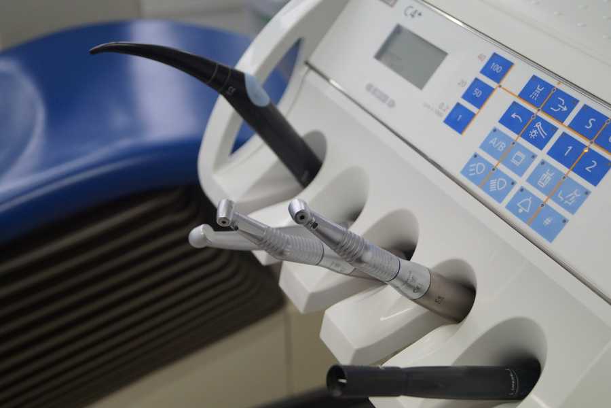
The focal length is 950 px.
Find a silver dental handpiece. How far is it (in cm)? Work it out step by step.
Pixel: (387, 265)
Edges: (288, 209), (468, 311)
Size in pixels = sqrt((468 - 288)^2 + (311 - 209)^2) = 207 px
Actual size ≈ 12.0 cm
Depth = focal length * actual size / size in pixels = 950 * 12.0 / 207 = 55.1 cm
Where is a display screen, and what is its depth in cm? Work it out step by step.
Pixel: (410, 56)
Edges: (384, 42), (435, 69)
Size in pixels = sqrt((435 - 384)^2 + (69 - 42)^2) = 58 px
Actual size ≈ 4.0 cm
Depth = focal length * actual size / size in pixels = 950 * 4.0 / 58 = 65.5 cm
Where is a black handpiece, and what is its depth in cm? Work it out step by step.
Pixel: (237, 99)
Edges: (111, 42), (319, 160)
Size in pixels = sqrt((319 - 111)^2 + (160 - 42)^2) = 239 px
Actual size ≈ 16.3 cm
Depth = focal length * actual size / size in pixels = 950 * 16.3 / 239 = 64.8 cm
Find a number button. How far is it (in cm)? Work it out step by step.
Pixel: (566, 149)
Edges: (552, 158), (580, 142)
Size in pixels = sqrt((580 - 552)^2 + (158 - 142)^2) = 32 px
Actual size ≈ 1.9 cm
Depth = focal length * actual size / size in pixels = 950 * 1.9 / 32 = 56.4 cm
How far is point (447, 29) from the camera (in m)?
0.638
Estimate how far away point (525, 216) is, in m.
0.569
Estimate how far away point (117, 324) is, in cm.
86.1
